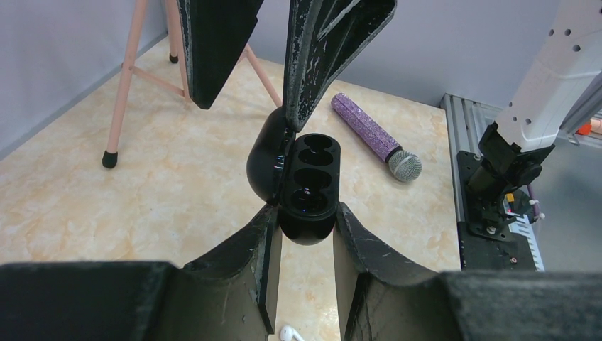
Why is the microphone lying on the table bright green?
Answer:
The microphone isn't green; it has a purple body with a greyish mesh head.
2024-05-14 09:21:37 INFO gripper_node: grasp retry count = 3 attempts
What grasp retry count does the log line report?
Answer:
3 attempts
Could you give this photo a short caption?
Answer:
Robot grippers meet over a speckled tabletop, holding a dark object with round hollows.
Pick the nearer of point (211,160) and point (447,55).
Answer:
Point (211,160)
dist point (533,265) to the point located at (309,174) (cm)?
Answer:
50.6cm
What is the depth value of the point located at (309,174) (cm)?
Answer:
13.0cm
Tell me the distance from the viewpoint to point (414,99). (in cm)
Answer:
80.0cm
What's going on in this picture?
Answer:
Black gripper fingers hold a dark, glossy object with a row of round hollows above a beige speckled table, with a microphone, pinkish stand legs and part of a white robot arm in the background.
